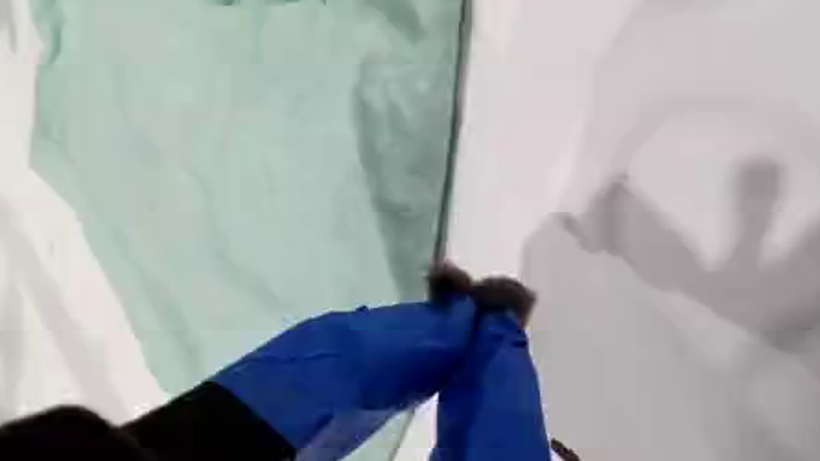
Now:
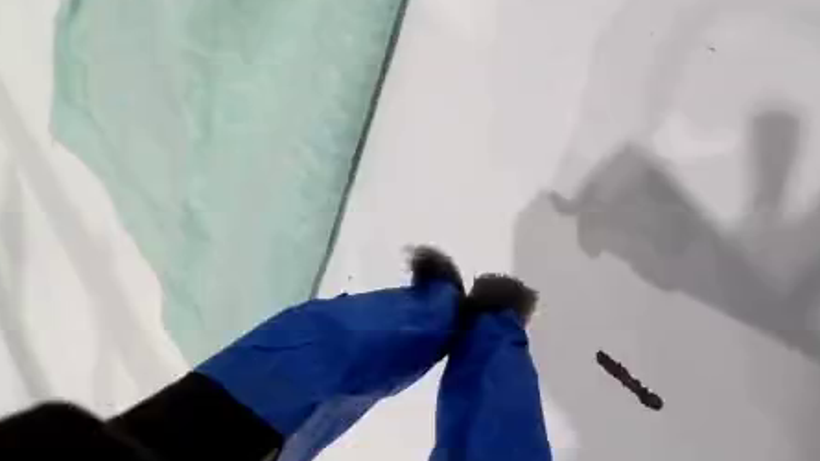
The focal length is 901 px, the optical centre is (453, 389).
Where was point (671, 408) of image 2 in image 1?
out of view
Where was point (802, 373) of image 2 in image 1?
[737, 448]
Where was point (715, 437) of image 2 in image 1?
out of view
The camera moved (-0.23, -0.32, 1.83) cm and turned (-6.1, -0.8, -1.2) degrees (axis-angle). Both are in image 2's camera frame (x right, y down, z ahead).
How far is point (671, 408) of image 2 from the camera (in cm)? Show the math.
Same point in image 1: out of view, so can't triangulate
Estimated depth: about 17.0 cm
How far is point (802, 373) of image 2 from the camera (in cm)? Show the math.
Same point in image 1: (737, 448)
Lens distortion: small
Corrected for the turn = (737, 448) rotated by (6.1, 0.8, 1.2) degrees = (750, 358)
Parallax in x = 750 - 802 = -52 px
Pixels from centre = 750 - 453 = 297 px
Depth = (focal length * move right - pixels from centre * move ahead) / parallax = (901 * (-0.23) - 297 * 1.83) / (-52) = (-207.23 - 543.51) / (-52) = -750.74 / (-52) = 14.4 cm
